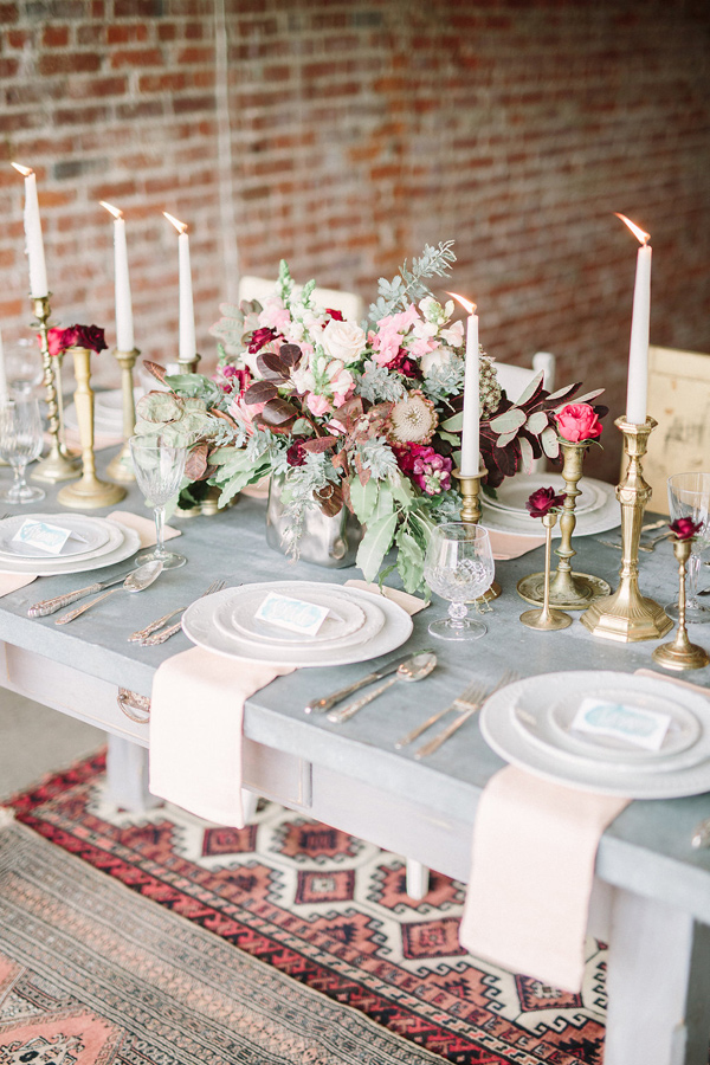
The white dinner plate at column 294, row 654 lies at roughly 1.92 metres from the camera.
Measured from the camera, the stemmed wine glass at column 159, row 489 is 2.20 metres away.
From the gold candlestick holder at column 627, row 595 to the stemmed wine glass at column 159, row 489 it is 0.62 metres.
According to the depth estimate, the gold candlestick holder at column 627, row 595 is 2.02 metres from the camera.
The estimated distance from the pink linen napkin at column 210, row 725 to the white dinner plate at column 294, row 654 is 0.13 metres.
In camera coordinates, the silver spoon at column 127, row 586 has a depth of 2.14 metres.
